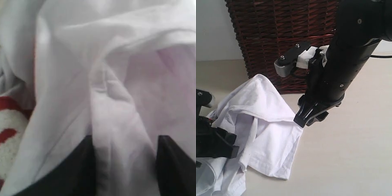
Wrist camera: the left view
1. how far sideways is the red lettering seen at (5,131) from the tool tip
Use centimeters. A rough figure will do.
Left by 8 centimeters.
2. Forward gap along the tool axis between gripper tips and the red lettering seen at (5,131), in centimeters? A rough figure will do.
Roughly 2 centimeters.
